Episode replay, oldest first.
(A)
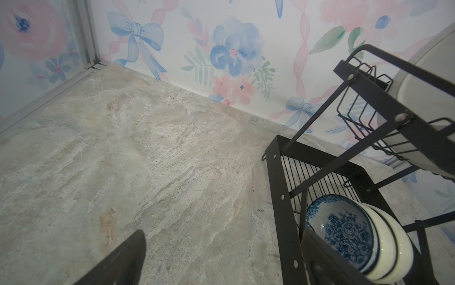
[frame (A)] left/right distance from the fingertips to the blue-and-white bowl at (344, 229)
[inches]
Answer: right 8.7
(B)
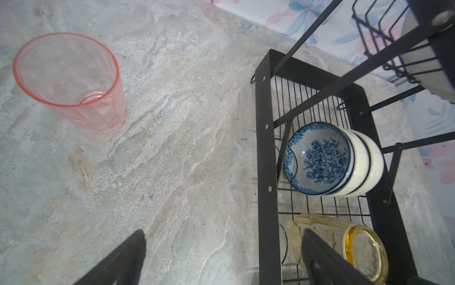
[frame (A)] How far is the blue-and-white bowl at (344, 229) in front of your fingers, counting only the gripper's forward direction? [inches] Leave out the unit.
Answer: 5.1
